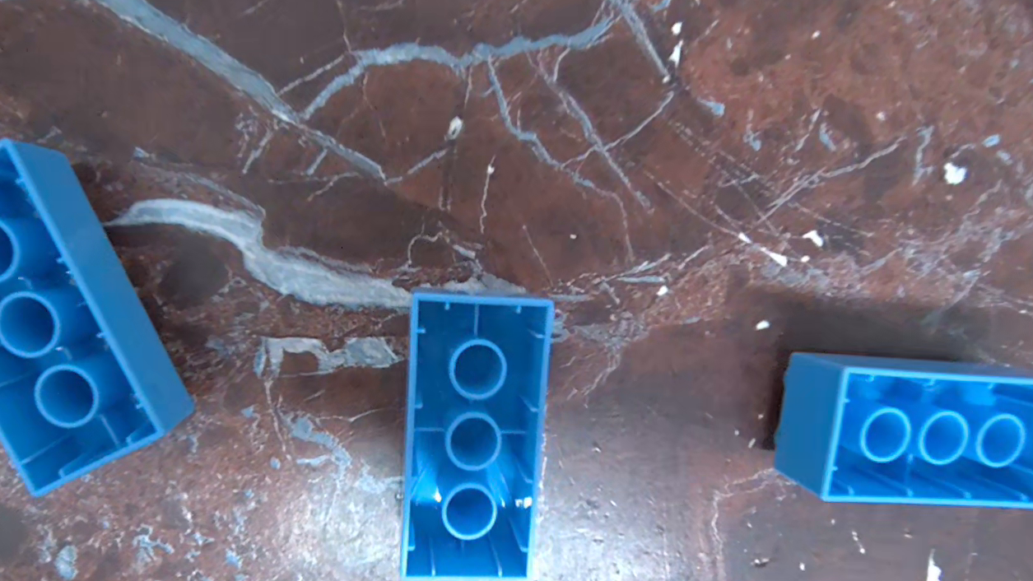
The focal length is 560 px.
[request] In the real world, how wide is the blue brick at (481, 340)?
[reply] Close to 3.2 cm.
[request] What size is the blue brick at (481, 340) along its longest edge?
[reply] That's around 6.3 cm.
